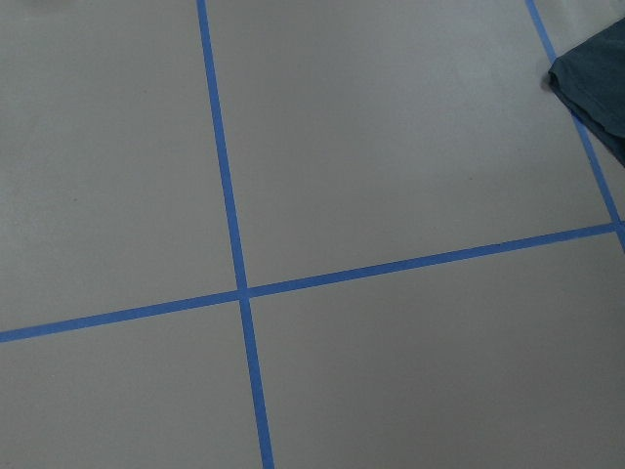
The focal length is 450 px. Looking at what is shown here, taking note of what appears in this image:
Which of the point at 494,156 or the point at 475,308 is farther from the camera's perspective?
the point at 494,156

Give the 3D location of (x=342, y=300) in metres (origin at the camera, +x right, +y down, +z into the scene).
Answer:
(0.029, 0.063, 0.451)

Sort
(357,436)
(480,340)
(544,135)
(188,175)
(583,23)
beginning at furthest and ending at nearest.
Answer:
(583,23)
(544,135)
(188,175)
(480,340)
(357,436)

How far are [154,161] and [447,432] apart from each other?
1.304 ft

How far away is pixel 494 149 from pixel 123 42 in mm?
440

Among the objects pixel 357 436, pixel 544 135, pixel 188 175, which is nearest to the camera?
pixel 357 436

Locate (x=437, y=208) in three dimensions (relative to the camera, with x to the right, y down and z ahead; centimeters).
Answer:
(13.1, -3.0, 48.2)

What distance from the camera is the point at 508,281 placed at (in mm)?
463

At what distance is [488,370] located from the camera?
1.434 feet

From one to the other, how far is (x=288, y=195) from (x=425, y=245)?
0.497 ft

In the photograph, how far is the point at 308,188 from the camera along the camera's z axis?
482 millimetres

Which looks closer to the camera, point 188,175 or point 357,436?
point 357,436

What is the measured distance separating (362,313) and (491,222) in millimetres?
169

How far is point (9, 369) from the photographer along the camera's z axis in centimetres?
42.0

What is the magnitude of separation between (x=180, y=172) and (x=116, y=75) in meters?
0.142

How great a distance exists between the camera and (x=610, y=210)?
1.604 feet

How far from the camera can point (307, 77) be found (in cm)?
52.0

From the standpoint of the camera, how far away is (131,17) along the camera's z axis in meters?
0.534

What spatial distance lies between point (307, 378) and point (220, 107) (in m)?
0.303

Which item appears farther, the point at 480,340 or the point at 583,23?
the point at 583,23

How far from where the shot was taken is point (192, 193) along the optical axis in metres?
0.475

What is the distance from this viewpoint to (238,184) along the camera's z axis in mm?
481

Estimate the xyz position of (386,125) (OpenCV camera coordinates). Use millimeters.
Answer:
(82, -125, 507)
